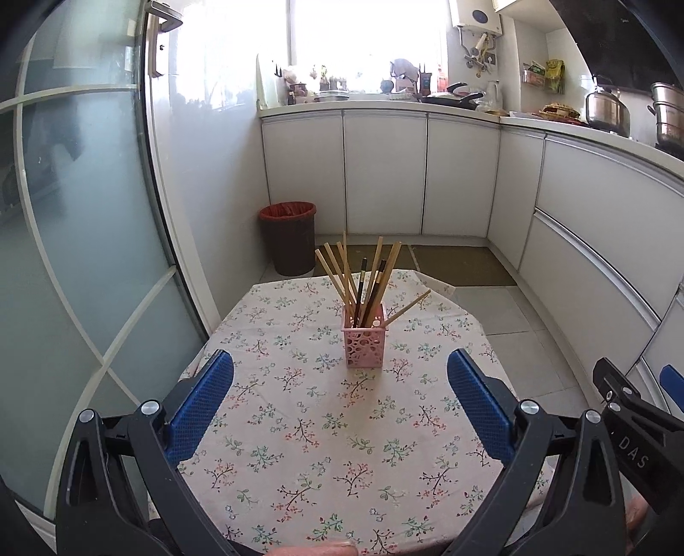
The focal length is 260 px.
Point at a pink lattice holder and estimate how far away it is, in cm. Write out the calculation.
Pixel: (364, 344)
Edges: (343, 338), (386, 335)
Size in the image = √((386 − 343)² + (338 − 335)²) = 43 px
Real size ≈ 7.1 cm
Distance from the camera = focal length × real size ÷ size in the image = 260 × 7.1 ÷ 43 = 42.9 cm
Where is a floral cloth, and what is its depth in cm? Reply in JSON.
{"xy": [312, 450], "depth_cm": 33.8}
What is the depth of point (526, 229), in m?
0.945
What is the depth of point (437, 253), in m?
1.373
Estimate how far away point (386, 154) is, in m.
1.156
